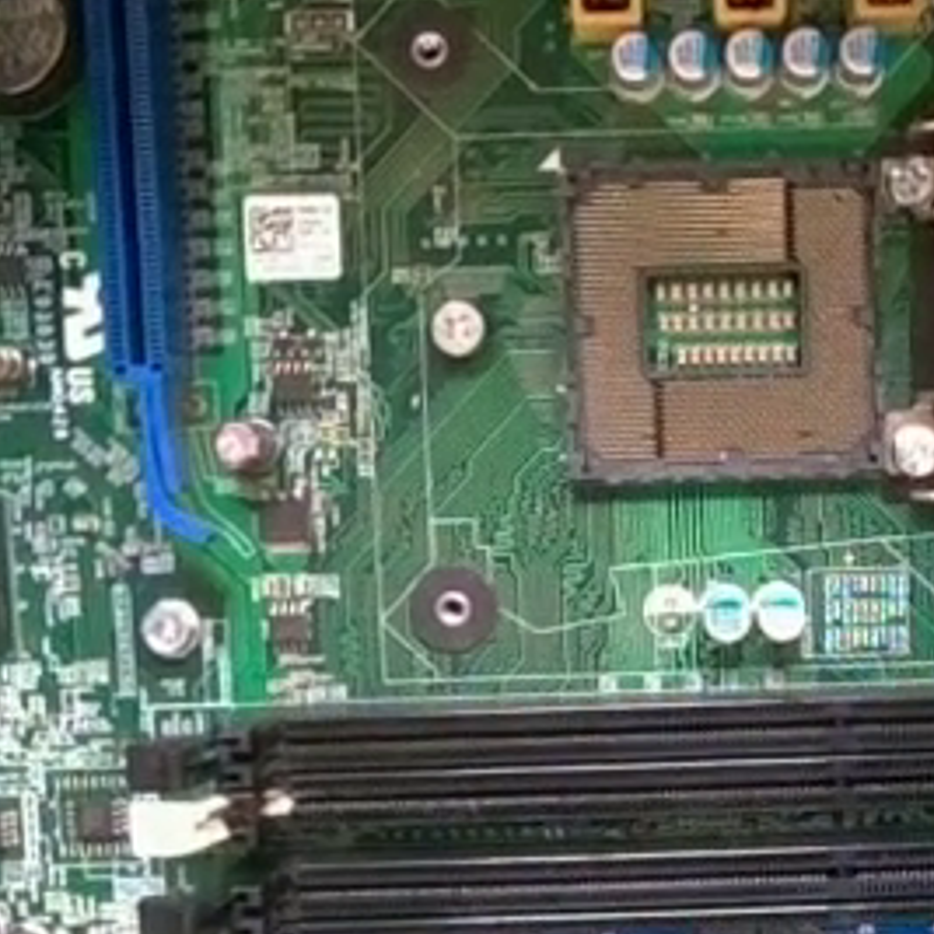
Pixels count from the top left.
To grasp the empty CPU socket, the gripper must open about 3.9 cm.
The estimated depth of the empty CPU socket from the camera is 18.7 cm.
